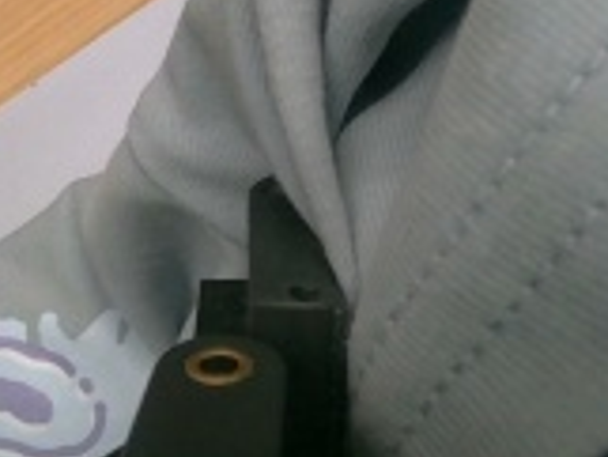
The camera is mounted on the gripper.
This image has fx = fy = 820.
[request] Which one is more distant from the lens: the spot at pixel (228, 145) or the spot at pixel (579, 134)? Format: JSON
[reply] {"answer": "spot at pixel (228, 145)"}
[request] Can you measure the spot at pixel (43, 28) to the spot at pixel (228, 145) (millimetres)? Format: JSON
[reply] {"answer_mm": 358}
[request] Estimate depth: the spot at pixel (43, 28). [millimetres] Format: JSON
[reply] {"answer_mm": 435}
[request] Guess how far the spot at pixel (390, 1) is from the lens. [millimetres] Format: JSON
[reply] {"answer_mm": 87}
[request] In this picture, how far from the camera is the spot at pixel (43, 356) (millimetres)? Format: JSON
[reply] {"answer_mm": 170}
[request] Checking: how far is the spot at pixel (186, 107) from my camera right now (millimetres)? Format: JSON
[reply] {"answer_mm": 121}
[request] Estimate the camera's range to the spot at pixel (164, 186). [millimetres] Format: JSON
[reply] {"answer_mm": 135}
